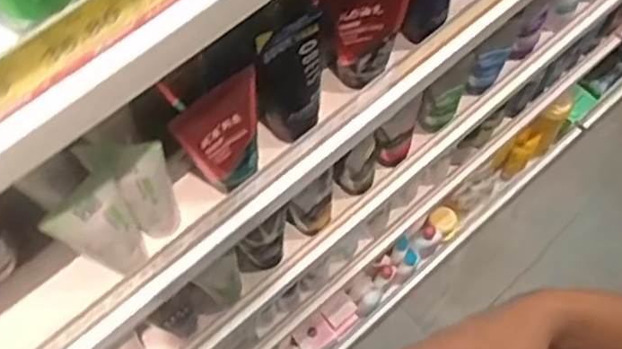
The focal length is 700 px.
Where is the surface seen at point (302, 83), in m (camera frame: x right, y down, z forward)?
(-0.007, -0.074, 0.574)

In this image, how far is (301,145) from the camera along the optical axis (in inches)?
24.72

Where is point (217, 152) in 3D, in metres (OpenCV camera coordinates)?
(-0.073, -0.017, 0.544)

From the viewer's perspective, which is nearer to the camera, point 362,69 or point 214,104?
point 214,104

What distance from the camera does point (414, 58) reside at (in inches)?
27.20

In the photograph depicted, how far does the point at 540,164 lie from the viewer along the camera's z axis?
1.57 metres

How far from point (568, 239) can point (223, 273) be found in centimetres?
113.7

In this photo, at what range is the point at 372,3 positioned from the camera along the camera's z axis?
1.853 ft

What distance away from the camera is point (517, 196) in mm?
1575

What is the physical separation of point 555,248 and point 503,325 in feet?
4.25

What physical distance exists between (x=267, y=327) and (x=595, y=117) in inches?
36.32

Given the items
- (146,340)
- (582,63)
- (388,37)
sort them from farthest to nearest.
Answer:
1. (582,63)
2. (146,340)
3. (388,37)

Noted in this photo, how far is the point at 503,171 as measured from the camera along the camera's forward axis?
152.2 cm

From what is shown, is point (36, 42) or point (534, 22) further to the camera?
point (534, 22)

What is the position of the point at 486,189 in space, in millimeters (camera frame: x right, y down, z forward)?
(374, 32, 1511)

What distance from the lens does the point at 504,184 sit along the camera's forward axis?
5.067ft

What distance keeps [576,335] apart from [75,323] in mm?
372

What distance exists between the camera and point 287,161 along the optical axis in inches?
24.55

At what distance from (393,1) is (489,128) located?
0.71 meters

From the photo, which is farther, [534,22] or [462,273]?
[462,273]

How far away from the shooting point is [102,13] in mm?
318

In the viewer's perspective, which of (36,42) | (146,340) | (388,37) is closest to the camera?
(36,42)

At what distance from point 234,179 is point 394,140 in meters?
0.35
